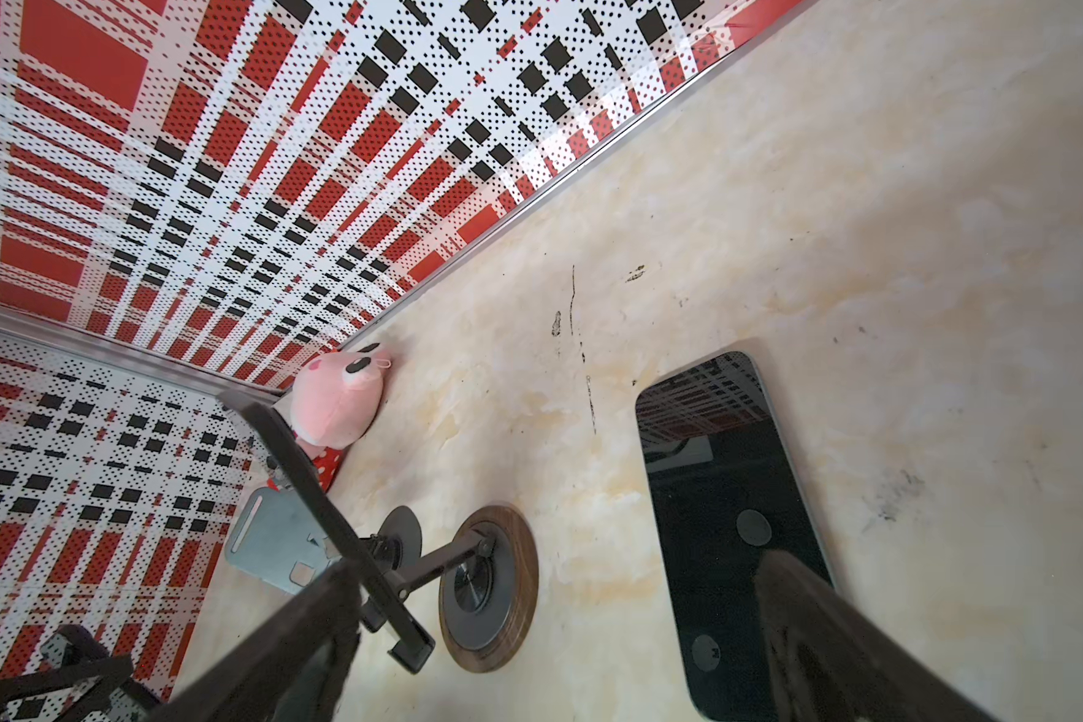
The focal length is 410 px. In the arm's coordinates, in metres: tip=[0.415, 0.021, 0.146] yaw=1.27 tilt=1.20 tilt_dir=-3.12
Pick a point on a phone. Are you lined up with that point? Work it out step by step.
Phone: at (726, 496)
Going straight down, the gripper lands at: (742, 624)
Gap right in the image ≈ 0.006 m, ignoring height (the point only appears left of the landing spot because of the viewpoint)
Gap up in the image ≈ 0.048 m
Image right, in the arm's axes = (cos(yaw), sin(yaw)) = (cos(1.27), sin(1.27)) = (0.296, 0.955)
Image up, in the arm's axes = (-sin(yaw), cos(yaw)) = (-0.955, 0.296)
Move = gap right × image right + gap up × image up = 0.006 × (0.296, 0.955) + 0.048 × (-0.955, 0.296) = (-0.044, 0.020) m
New position = tip + move = (0.415, 0.021) + (-0.044, 0.020) = (0.371, 0.041) m
Distance to move = √((-0.044)² + 0.020²) = 0.048 m
Lined up (within 0.02 m)? 0.048 ≥ 0.02, so no
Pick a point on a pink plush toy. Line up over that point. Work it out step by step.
Pink plush toy: at (338, 381)
Going straight down, the gripper lands at: (742, 624)
Gap right in the image ≈ -0.347 m
Gap up in the image ≈ 0.221 m
Image right, in the arm's axes = (cos(yaw), sin(yaw)) = (cos(1.27), sin(1.27)) = (0.296, 0.955)
Image up, in the arm's axes = (-sin(yaw), cos(yaw)) = (-0.955, 0.296)
Move = gap right × image right + gap up × image up = -0.347 × (0.296, 0.955) + 0.221 × (-0.955, 0.296) = (-0.314, -0.266) m
New position = tip + move = (0.415, 0.021) + (-0.314, -0.266) = (0.101, -0.245) m
Distance to move = √((-0.314)² + (-0.266)²) = 0.412 m
Lined up to begin with (within 0.02 m)? 0.412 ≥ 0.02, so no
